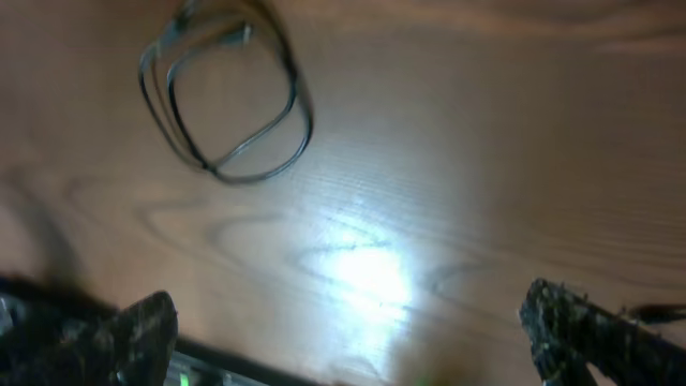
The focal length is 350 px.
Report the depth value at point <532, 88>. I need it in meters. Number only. 0.252
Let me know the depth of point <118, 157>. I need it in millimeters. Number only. 384
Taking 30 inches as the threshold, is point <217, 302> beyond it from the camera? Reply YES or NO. NO.
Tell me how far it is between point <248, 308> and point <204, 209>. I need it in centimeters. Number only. 12.4
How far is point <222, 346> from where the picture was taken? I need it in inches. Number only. 16.9
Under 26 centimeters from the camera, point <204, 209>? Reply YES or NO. NO.
